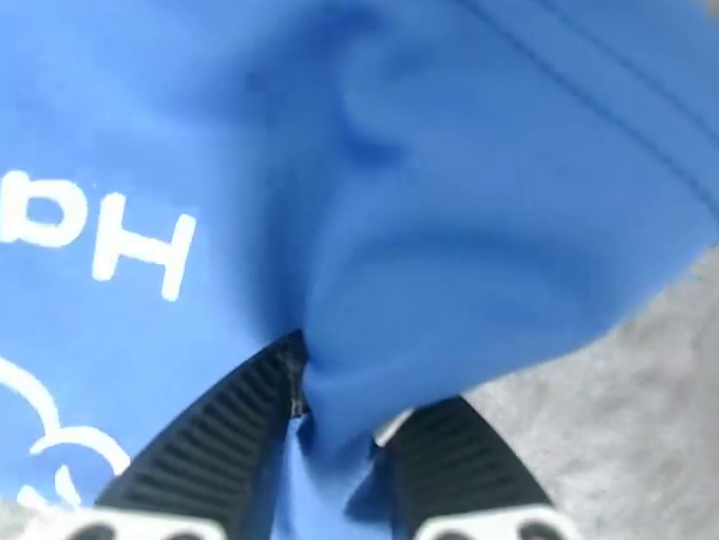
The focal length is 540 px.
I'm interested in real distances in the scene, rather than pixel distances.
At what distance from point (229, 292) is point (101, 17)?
61 millimetres

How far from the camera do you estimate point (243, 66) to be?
10.6 centimetres

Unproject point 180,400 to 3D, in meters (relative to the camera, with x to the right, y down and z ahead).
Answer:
(-0.047, 0.034, 0.143)

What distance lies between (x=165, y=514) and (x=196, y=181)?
6.6cm

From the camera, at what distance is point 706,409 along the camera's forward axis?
151 millimetres

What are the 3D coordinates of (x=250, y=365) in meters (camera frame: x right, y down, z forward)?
(-0.023, 0.020, 0.114)

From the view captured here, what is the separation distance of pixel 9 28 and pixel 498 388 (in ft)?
0.455

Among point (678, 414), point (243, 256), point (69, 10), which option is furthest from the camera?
point (678, 414)

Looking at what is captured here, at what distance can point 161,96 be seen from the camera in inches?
4.29

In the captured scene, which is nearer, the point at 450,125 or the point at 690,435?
the point at 450,125

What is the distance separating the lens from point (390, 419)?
10.6 cm

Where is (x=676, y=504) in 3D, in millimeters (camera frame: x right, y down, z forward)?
(100, 74, 170)

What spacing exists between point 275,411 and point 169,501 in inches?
1.06

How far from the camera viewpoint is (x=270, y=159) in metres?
0.115

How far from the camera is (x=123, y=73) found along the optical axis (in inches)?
4.21

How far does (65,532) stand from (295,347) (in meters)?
0.061

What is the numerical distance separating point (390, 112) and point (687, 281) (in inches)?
3.34

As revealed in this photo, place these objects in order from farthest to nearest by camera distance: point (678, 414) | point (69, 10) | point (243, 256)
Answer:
1. point (678, 414)
2. point (243, 256)
3. point (69, 10)

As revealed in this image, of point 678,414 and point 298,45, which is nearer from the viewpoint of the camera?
point 298,45

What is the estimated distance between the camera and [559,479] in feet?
0.545

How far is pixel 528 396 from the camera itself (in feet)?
0.494

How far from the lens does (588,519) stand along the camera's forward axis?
174 mm
